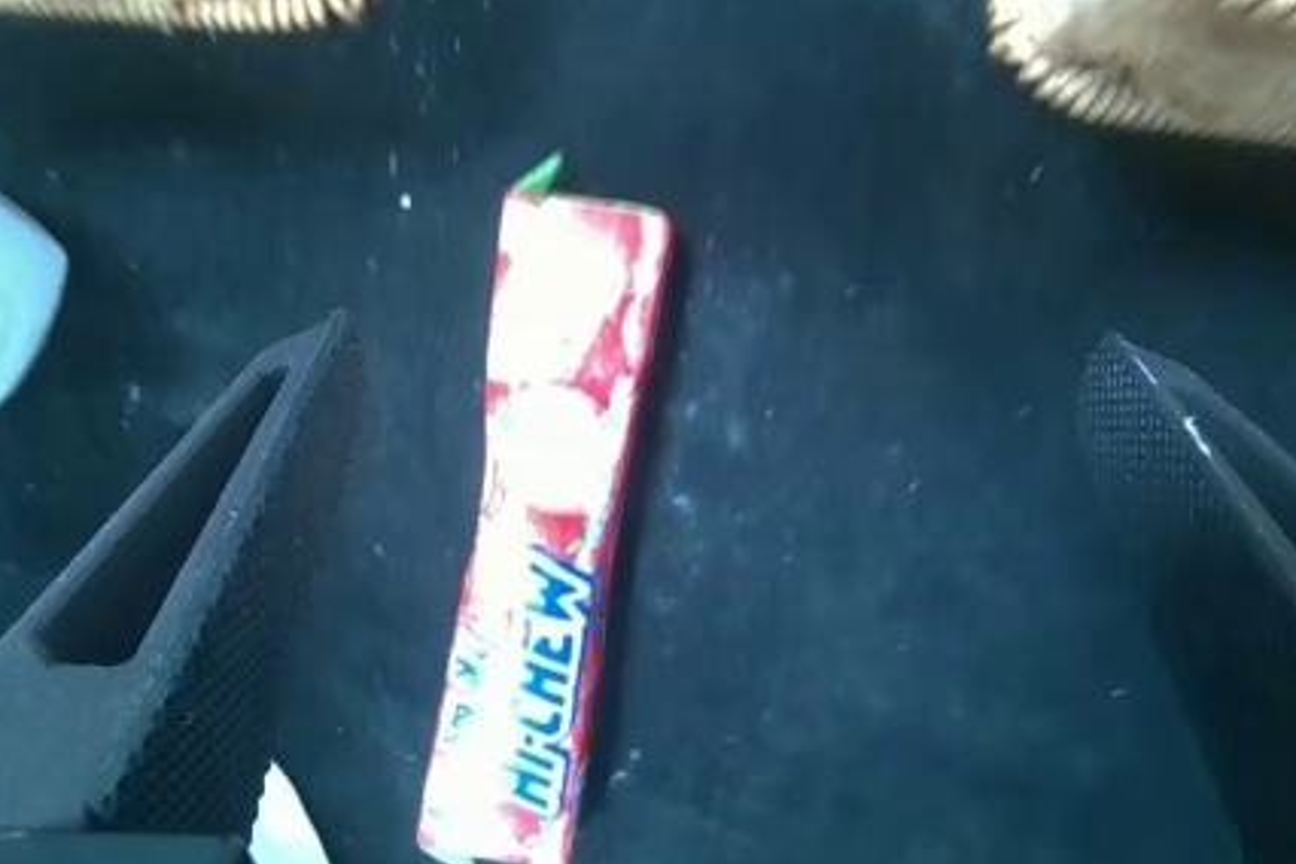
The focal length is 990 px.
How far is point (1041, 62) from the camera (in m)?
0.174
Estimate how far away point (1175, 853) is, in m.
0.197
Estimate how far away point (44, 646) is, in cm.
7.9
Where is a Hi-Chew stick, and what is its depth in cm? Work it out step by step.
Pixel: (549, 527)
Edges: (477, 528), (616, 548)
Apparent size = √((616 − 477)² + (548 − 528)²) = 140 px
Actual size ≈ 2.5 cm
Distance = focal length × actual size / apparent size = 990 × 2.5 / 140 = 17.7 cm
